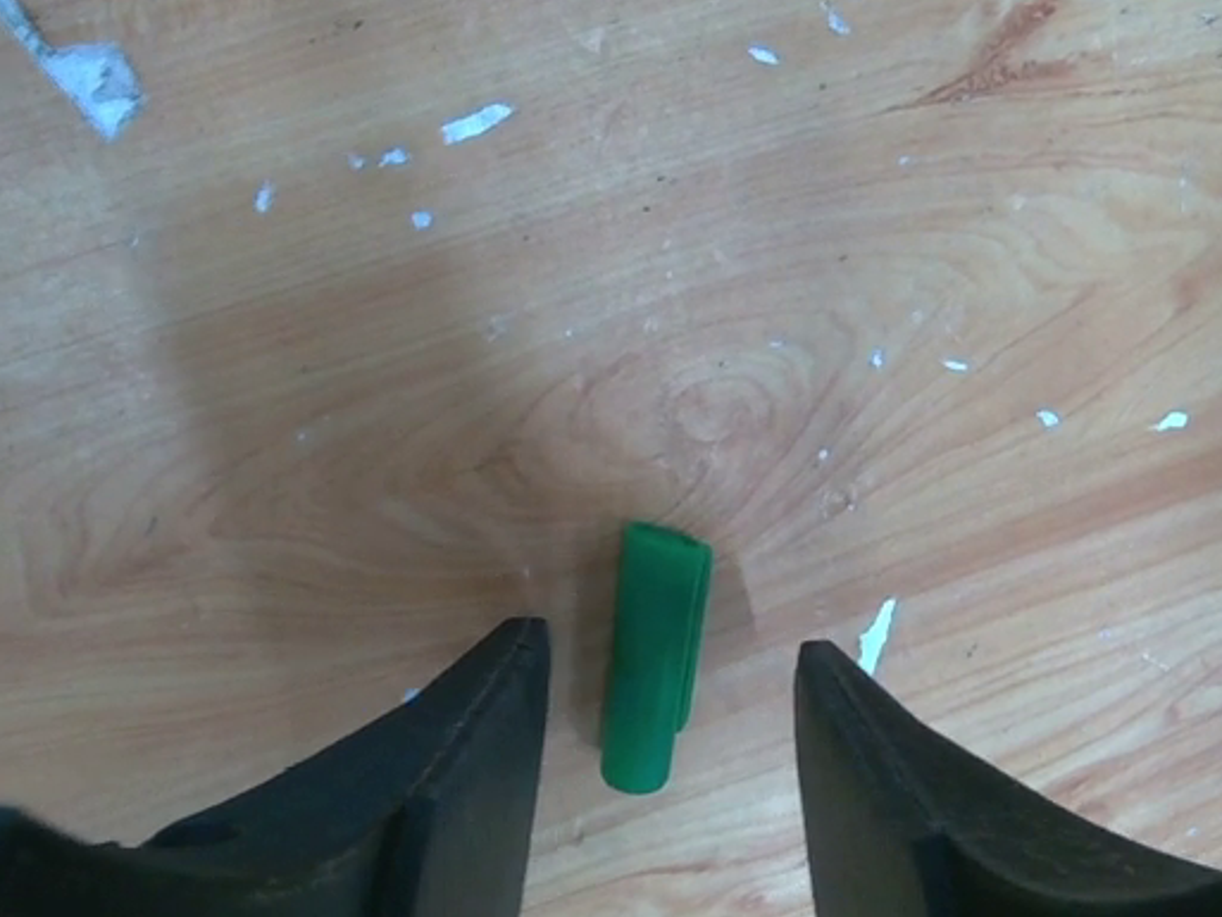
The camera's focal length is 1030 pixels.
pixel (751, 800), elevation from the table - 0 mm
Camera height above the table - 133 mm
